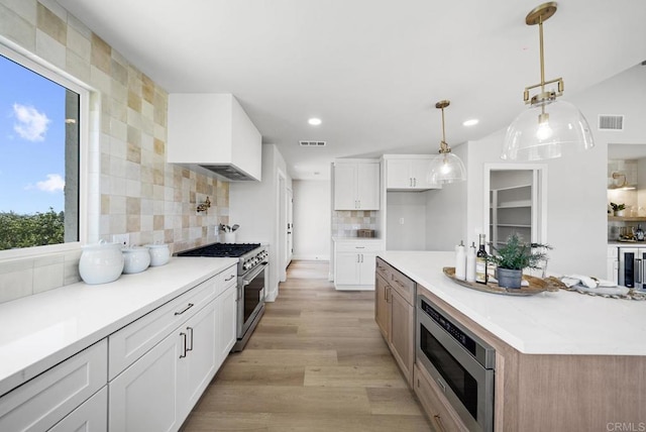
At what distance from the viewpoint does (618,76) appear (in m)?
3.45

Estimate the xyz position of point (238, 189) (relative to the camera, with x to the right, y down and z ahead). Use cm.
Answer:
(-126, -40, 361)

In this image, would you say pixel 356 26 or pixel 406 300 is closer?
pixel 356 26

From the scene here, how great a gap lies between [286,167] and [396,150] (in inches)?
91.8

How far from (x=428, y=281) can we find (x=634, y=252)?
4.33 metres

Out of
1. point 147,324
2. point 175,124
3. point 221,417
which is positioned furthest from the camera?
point 175,124

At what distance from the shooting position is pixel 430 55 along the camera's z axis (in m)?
1.68

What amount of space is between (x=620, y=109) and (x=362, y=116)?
390 cm

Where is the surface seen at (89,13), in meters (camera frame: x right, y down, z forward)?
(-1.30, -1.13, 1.34)

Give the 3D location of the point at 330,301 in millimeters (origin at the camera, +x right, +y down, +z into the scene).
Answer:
(117, 1316, 3725)

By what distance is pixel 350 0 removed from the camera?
49.3 inches

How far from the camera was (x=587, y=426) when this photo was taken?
0.81m

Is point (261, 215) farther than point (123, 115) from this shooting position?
Yes

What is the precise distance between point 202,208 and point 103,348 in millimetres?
2101

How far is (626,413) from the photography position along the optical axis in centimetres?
81

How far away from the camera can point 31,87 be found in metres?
1.24

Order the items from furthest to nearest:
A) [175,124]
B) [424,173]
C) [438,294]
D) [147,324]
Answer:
1. [424,173]
2. [175,124]
3. [438,294]
4. [147,324]

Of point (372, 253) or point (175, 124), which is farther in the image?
point (372, 253)

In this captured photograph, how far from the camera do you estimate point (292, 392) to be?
1.79 meters

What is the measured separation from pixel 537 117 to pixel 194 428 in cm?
267

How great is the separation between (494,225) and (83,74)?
5.58 meters

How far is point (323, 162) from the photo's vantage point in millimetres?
4957

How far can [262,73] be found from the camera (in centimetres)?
190
